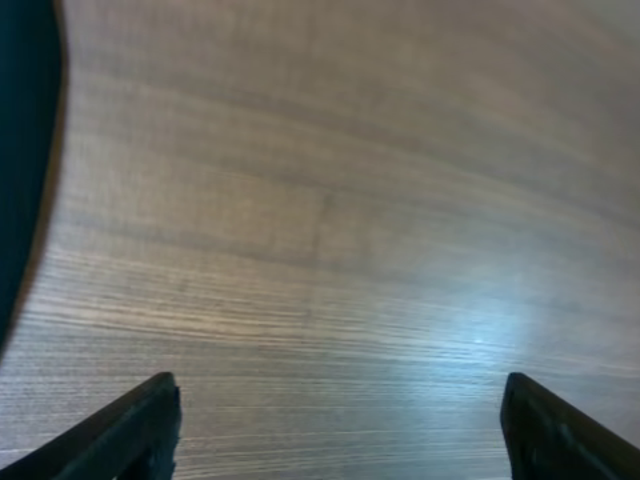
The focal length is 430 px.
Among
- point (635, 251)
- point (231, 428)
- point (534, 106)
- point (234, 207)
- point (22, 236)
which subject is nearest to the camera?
point (22, 236)

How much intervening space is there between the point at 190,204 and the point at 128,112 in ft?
0.197

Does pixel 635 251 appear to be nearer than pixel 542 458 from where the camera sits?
No

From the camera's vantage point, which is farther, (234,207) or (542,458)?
(234,207)

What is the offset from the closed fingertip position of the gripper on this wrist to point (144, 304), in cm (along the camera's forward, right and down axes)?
(13.6, -9.6, 0.0)

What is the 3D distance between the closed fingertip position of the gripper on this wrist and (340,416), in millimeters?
185

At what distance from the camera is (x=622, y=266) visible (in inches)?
16.23

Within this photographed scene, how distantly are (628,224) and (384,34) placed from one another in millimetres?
322

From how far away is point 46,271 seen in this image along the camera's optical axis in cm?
21.5

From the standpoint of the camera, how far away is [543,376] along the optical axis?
0.342 meters

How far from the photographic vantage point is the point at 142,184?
0.241m

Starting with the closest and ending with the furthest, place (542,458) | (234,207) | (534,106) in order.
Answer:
(542,458)
(234,207)
(534,106)

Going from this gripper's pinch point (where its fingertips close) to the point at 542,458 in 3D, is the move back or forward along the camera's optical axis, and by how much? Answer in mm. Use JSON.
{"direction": "back", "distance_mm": 19}

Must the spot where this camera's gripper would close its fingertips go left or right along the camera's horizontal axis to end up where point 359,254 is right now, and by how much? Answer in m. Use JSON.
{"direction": "right", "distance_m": 0.022}

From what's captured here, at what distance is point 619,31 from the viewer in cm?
47.6

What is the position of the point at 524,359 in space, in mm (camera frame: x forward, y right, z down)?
(336, 164, 96)

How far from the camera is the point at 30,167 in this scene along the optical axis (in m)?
0.209

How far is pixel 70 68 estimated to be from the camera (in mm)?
236

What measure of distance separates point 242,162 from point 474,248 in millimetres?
189

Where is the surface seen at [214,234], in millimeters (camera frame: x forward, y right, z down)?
(252, -60, -3)

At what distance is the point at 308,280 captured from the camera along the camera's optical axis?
271 millimetres

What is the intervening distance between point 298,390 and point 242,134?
0.158 m

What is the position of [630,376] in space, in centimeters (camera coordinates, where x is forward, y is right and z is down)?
(38.9, 29.3, 12.9)

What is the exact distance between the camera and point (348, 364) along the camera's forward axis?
0.894ft

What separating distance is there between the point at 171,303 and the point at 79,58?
14.1cm

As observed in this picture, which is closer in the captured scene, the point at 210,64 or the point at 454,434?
the point at 210,64

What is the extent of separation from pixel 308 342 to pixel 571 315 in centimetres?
25.2
